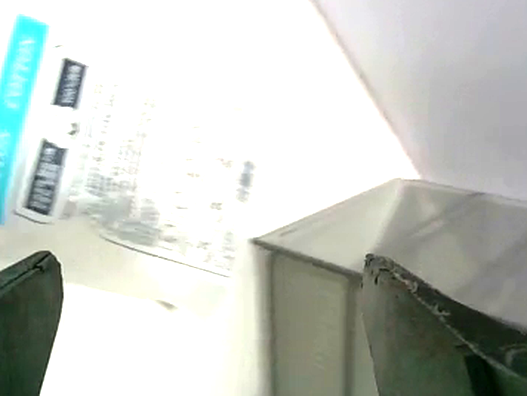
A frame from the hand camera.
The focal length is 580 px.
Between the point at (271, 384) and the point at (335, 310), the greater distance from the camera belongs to the point at (271, 384).
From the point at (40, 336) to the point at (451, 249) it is 0.236 metres.
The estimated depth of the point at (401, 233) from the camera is 0.329 metres.
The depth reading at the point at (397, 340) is 0.118 metres.
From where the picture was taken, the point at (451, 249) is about 0.312 metres away.
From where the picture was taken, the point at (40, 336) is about 0.130 metres away.
